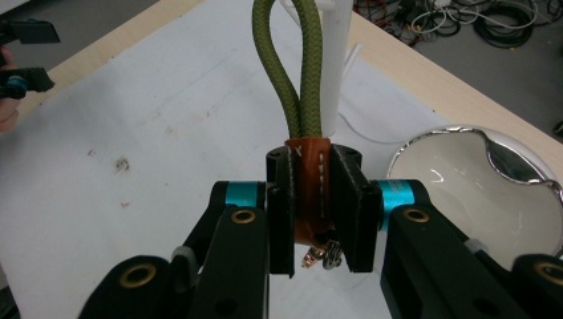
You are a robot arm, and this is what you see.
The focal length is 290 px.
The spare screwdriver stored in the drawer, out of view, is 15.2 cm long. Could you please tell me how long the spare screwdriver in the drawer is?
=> The spare screwdriver in the drawer is 15.2 cm long.
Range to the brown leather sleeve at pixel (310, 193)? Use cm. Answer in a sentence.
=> It's about 10.0 cm away.
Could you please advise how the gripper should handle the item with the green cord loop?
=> Please keep a firm but gentle grip on its brown part, and take care that the flexible loop doesn't snag on anything nearby.
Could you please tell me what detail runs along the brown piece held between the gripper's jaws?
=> A line of pale stitching runs along the brown piece.
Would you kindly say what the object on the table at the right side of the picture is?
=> It is a pale bowl with a shiny, silvery, wavy rim.
